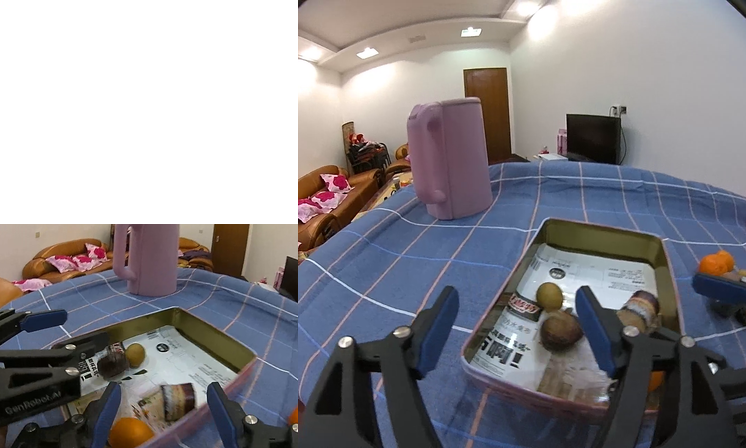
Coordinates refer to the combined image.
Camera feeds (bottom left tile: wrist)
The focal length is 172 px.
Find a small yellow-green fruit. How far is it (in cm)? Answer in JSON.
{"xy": [135, 355], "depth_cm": 20.4}
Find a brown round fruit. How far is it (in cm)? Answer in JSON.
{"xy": [112, 366], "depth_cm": 17.7}
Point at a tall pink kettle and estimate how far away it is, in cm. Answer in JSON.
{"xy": [150, 254], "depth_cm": 36.4}
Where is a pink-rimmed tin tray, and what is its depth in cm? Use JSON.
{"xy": [217, 341], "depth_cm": 22.4}
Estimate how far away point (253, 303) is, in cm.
35.4
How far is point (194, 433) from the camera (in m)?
0.145
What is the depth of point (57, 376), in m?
0.077
